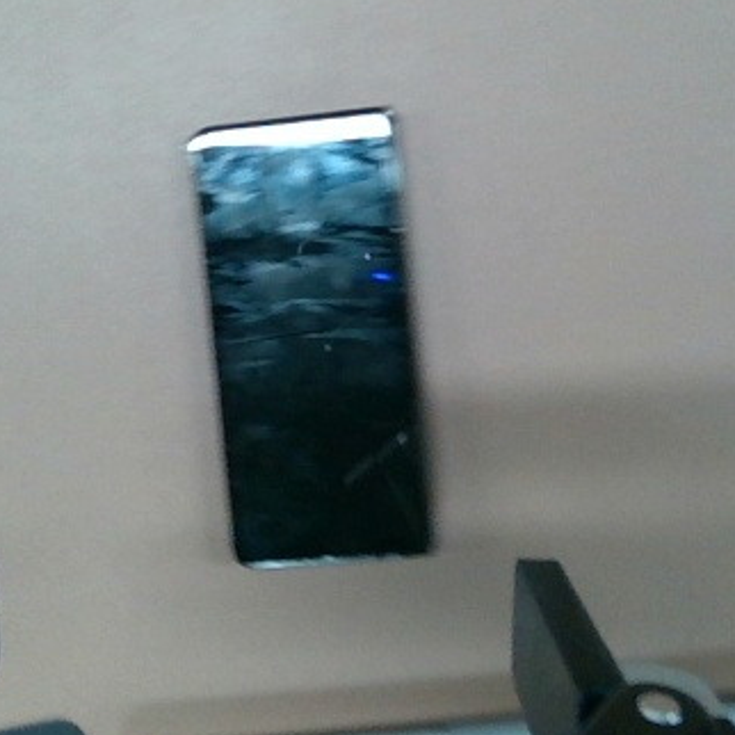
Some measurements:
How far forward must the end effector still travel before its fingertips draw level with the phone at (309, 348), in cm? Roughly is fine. 15 centimetres
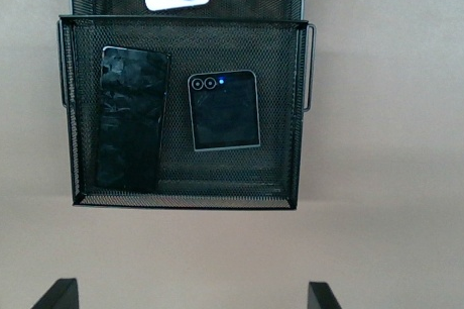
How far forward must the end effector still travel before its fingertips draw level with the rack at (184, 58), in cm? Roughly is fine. 27 centimetres
